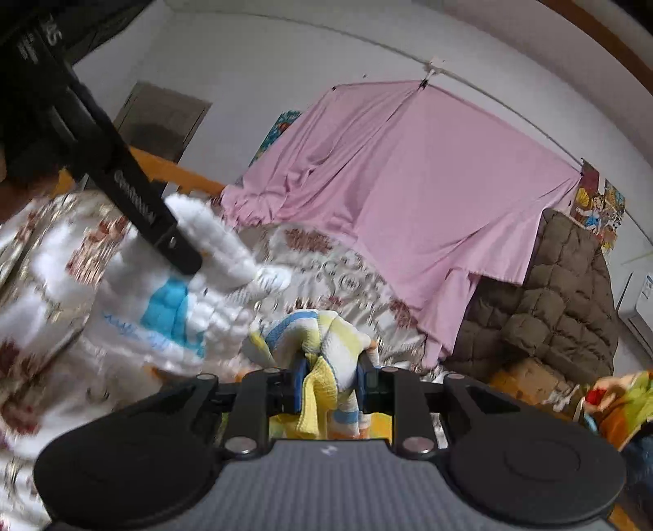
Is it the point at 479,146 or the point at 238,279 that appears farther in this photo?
the point at 479,146

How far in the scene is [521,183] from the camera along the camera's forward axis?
110.0 cm

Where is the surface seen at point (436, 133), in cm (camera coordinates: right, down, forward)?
(47.9, -67.8, 118.9)

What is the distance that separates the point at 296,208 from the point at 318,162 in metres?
0.250

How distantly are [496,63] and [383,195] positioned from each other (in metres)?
1.059

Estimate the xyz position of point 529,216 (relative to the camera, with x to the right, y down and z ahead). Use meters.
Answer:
(0.674, -0.227, 0.842)

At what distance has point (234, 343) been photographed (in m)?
0.210

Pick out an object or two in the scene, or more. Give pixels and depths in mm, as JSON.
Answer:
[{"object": "striped towel", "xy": [318, 347], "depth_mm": 131}]

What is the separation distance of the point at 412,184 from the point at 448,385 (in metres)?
1.240

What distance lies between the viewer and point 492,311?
850mm

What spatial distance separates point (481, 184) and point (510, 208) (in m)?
0.160

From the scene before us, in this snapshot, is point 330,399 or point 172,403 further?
point 330,399

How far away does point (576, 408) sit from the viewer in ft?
1.225

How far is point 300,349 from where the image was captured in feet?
0.448

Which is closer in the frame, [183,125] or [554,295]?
[554,295]

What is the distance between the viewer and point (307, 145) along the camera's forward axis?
129.0cm

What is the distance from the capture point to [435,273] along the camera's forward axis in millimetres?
1146

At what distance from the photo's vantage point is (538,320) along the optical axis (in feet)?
2.095
